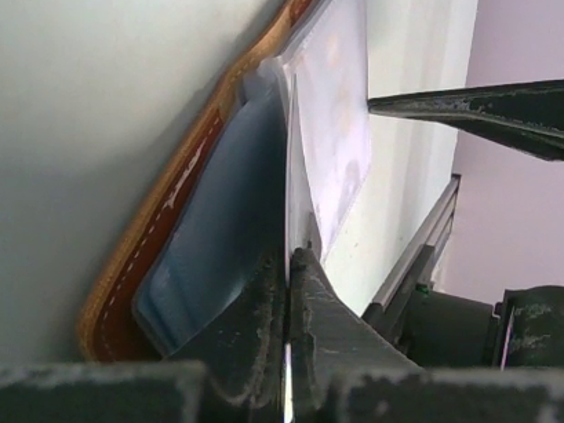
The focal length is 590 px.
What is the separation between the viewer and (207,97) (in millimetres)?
136

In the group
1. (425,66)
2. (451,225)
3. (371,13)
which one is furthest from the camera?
(451,225)

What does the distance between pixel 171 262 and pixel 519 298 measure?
35.6 cm

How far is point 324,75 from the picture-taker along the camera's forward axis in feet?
0.565

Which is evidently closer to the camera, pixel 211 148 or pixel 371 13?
pixel 211 148

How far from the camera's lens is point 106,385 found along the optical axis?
0.034 metres

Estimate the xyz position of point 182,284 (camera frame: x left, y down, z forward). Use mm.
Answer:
(20, 15, 121)

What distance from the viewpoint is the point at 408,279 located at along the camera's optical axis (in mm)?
450

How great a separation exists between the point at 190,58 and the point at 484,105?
0.104 meters

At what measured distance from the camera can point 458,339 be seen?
0.418m

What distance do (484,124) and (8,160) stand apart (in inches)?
6.51

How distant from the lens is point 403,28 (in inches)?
12.06

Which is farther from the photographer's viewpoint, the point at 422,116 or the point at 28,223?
the point at 422,116

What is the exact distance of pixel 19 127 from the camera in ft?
0.288

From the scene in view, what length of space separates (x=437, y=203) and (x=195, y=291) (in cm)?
49.7

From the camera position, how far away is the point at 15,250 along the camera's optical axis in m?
0.092

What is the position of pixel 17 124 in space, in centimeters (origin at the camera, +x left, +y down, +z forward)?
(3.9, -1.3, 8.7)

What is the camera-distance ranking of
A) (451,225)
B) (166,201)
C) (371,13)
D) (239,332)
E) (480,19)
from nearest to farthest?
(239,332)
(166,201)
(371,13)
(480,19)
(451,225)

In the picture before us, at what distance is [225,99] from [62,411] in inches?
4.35

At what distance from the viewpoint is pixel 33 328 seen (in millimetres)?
99

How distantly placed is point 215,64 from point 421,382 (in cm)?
11.4

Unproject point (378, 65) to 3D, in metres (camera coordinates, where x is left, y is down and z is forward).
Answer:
(-0.045, -0.068, 0.273)

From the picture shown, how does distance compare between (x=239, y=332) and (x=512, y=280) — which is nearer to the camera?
(x=239, y=332)
